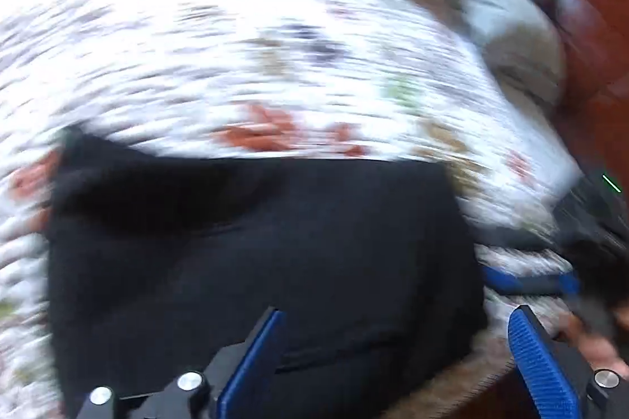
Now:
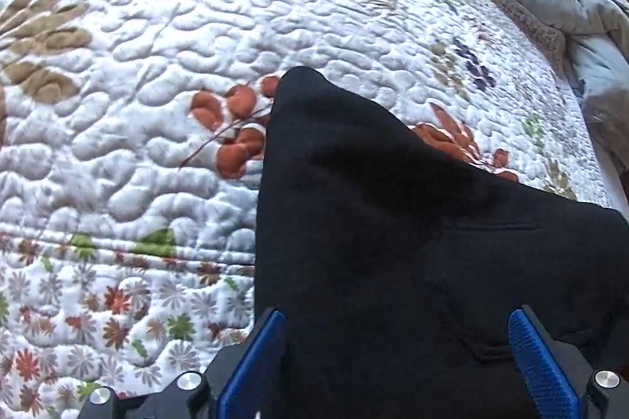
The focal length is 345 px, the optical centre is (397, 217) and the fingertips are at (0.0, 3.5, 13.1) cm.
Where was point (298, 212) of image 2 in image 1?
[52, 263]
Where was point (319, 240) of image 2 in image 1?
[67, 285]
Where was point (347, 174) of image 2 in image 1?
[91, 215]
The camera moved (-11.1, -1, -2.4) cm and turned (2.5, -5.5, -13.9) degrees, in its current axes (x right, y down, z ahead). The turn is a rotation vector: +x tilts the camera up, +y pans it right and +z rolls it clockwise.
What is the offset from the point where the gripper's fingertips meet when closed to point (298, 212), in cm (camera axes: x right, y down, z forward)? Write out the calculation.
Same point in image 1: (52, 263)
Lens distortion: too large to triangulate
Depth by eye ≈ 14.8 cm
Right of the camera ≈ -4.4 cm
Down from the camera ≈ -0.2 cm
Offset = (right, down, depth) − fingertips = (-4.4, -0.2, 14.8) − (0.0, 3.5, 13.1) = (-4.4, -3.7, 1.7) cm
Would closing now pinch that exact spot? no
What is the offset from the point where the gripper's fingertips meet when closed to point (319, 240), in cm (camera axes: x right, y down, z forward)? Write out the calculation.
Same point in image 1: (67, 285)
Lens distortion: too large to triangulate
Depth by eye ≈ 14.9 cm
Right of the camera = (x − centre x) × depth ÷ focal length = (319 − 397) × 14.9 ÷ 345 = -3.4 cm
Down from the camera = (y − centre y) × depth ÷ focal length = (240 − 217) × 14.9 ÷ 345 = 1.0 cm
Offset = (right, down, depth) − fingertips = (-3.4, 1.0, 14.9) − (0.0, 3.5, 13.1) = (-3.4, -2.5, 1.8) cm
Would closing now pinch that exact spot? no
